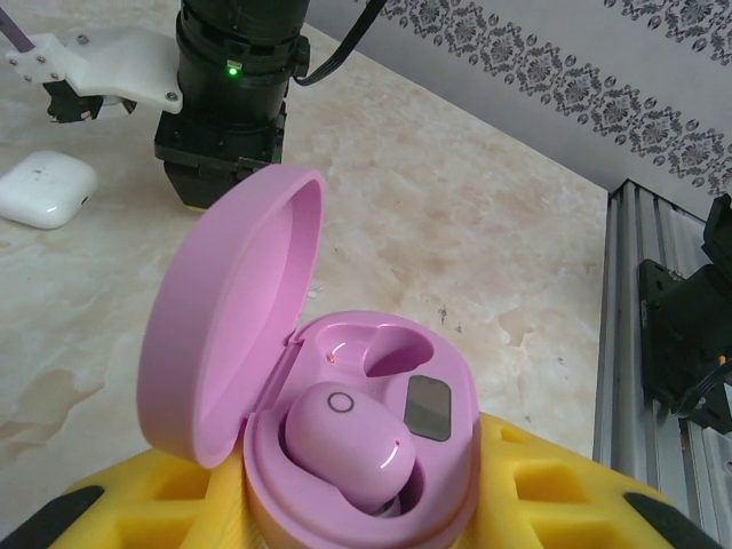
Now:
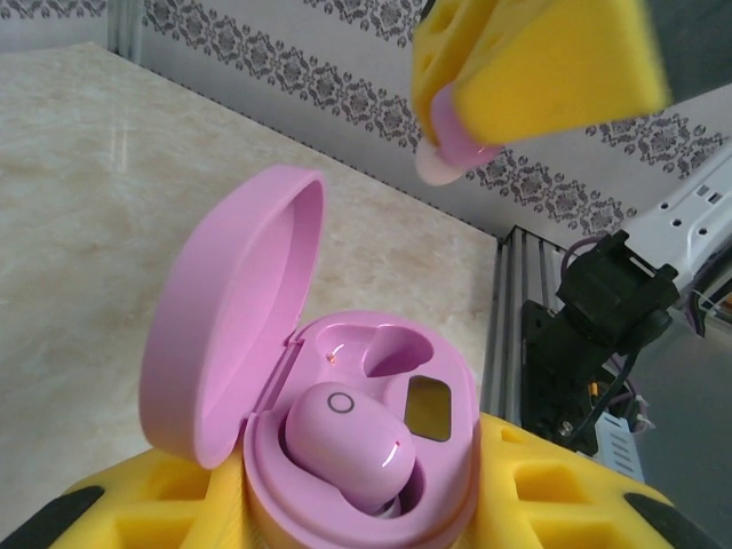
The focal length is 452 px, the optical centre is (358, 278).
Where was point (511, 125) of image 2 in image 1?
moved
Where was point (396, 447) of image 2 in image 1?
moved
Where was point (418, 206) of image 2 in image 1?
[522, 149]
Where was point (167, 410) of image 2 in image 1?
on the gripper
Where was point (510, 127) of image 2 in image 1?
moved
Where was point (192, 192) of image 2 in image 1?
[293, 114]
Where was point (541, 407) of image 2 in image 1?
[667, 375]
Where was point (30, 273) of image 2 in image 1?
[141, 181]
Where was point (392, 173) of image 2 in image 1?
[493, 113]
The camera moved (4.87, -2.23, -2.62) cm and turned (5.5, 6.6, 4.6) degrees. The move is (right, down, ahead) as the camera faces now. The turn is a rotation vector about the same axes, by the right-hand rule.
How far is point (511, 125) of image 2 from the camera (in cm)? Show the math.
Match in image 1: it moved, so can't triangulate
Estimated depth ≈ 9.6 cm
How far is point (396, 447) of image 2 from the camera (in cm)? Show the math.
Match in image 1: it moved, so can't triangulate
Estimated depth ≈ 6.7 cm
